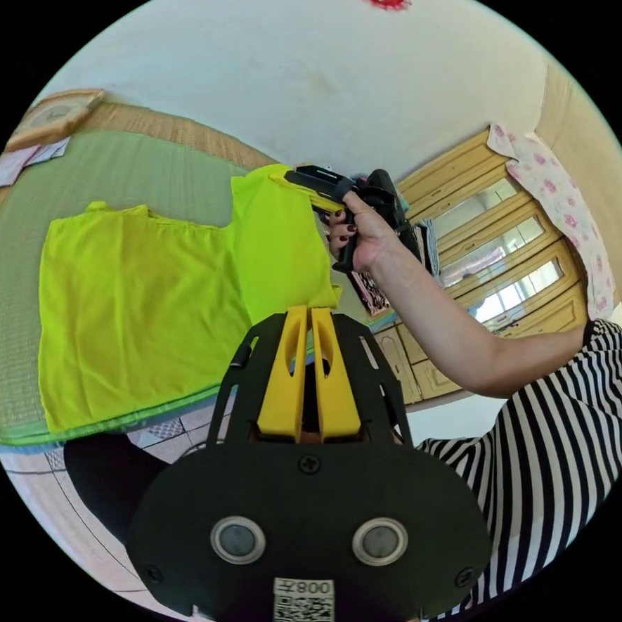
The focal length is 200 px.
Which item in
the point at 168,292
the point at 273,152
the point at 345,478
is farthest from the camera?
the point at 273,152

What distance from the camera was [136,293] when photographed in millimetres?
243

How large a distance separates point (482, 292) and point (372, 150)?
1563 mm

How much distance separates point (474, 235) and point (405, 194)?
0.779 meters

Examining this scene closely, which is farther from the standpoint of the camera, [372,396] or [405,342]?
[405,342]

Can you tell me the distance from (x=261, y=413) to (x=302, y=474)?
28 mm

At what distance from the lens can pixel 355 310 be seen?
37.35 inches

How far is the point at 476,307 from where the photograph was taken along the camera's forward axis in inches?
58.37

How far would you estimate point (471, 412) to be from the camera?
4.880 ft

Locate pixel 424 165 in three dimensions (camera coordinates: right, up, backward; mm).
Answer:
(1158, 1500, -1523)

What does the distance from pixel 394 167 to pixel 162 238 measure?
2.027 m

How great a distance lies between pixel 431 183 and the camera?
1495 mm

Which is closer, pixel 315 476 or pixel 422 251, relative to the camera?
pixel 315 476

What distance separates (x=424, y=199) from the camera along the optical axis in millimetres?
1561

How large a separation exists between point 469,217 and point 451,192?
29.2 centimetres

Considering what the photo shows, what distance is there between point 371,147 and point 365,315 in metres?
1.358

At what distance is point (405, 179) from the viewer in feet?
5.380

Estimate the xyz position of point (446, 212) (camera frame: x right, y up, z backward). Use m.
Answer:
(1.278, 0.937, -1.488)

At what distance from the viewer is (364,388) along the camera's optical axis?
75mm

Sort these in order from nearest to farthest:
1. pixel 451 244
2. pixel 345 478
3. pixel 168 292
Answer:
1. pixel 345 478
2. pixel 168 292
3. pixel 451 244

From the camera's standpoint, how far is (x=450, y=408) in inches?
64.41

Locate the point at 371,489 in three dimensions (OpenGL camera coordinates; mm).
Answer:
(16, -48, -39)

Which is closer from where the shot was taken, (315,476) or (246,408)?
(315,476)
